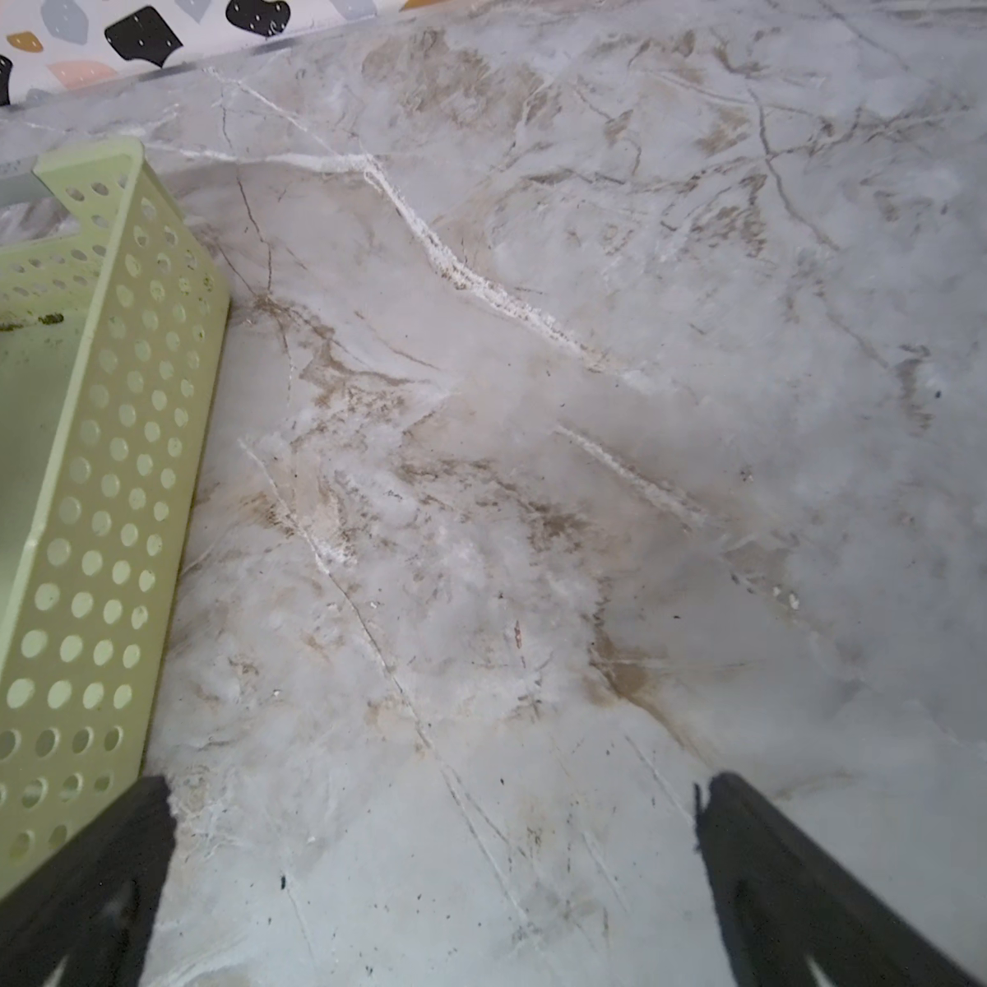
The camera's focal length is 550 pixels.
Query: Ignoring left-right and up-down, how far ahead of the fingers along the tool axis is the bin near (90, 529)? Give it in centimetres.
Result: Around 12 centimetres forward.
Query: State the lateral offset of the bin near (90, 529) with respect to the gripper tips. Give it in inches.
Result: That's 5 inches left.
